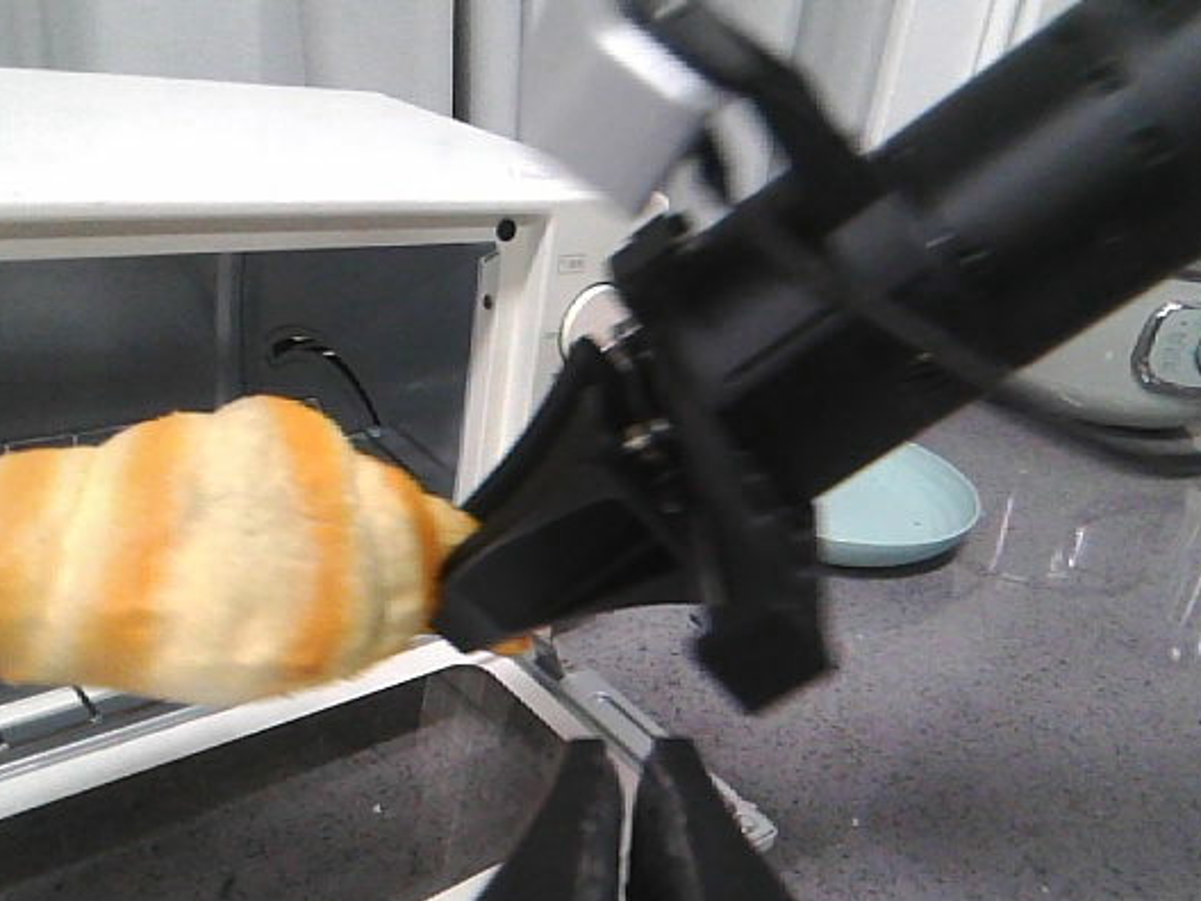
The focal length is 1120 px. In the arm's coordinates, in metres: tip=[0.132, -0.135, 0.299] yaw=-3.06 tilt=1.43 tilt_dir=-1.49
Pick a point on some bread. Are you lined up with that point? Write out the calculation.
Bread: at (178, 547)
Where the gripper would land if it went straight down: below the picture
Gap right in the picture ≈ -0.091 m
Gap up in the picture ≈ 0.115 m
Picture right, in the arm's axes = (cos(yaw), sin(yaw)) = (cos(-3.06), sin(-3.06)) = (-0.997, -0.082)
Picture up, in the arm's axes = (-sin(yaw), cos(yaw)) = (0.082, -0.997)
Move = gap right × picture right + gap up × picture up = -0.091 × (-0.997, -0.082) + 0.115 × (0.082, -0.997) = (0.100, -0.107) m
New position = tip + move = (0.132, -0.135) + (0.100, -0.107) = (0.232, -0.242) m
Length of the move = √(0.100² + (-0.107)²) = 0.146 m
Lined up (within 0.02 m)? 0.146 ≥ 0.02, so no
